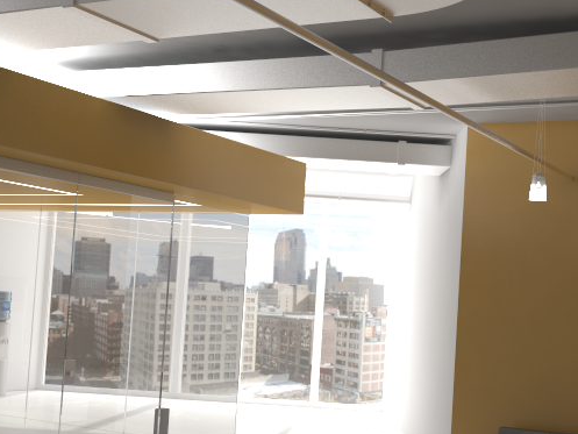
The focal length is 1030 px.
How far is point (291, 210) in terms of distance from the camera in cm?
1374

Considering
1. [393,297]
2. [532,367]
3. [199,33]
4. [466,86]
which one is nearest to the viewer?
[199,33]

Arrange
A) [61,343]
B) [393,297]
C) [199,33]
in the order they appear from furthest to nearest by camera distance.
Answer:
[393,297] → [61,343] → [199,33]

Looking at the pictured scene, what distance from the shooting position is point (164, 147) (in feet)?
37.0

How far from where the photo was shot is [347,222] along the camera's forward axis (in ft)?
69.8

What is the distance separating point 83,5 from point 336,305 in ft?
46.8

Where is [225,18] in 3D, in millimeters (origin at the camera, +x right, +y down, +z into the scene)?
(-471, -1458, 7613)

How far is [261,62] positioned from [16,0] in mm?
2645

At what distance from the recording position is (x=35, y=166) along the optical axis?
10.2 m

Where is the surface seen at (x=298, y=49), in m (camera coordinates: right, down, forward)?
(0.09, -1.61, 10.00)

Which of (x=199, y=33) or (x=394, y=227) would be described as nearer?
(x=199, y=33)

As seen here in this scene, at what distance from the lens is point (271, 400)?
20.9m

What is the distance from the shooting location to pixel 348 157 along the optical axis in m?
14.4

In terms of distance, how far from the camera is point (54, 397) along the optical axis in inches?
413

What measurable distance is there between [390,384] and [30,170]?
449 inches

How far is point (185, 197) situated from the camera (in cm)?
1247

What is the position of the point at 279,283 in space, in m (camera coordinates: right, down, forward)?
(-0.19, 1.37, 21.16)

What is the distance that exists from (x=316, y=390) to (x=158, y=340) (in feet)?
30.7

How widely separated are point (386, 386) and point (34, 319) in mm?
11484

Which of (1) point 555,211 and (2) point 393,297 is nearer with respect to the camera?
(1) point 555,211

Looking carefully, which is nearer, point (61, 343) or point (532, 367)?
point (61, 343)

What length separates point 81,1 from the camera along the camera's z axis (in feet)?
24.4

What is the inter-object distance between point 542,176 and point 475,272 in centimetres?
270
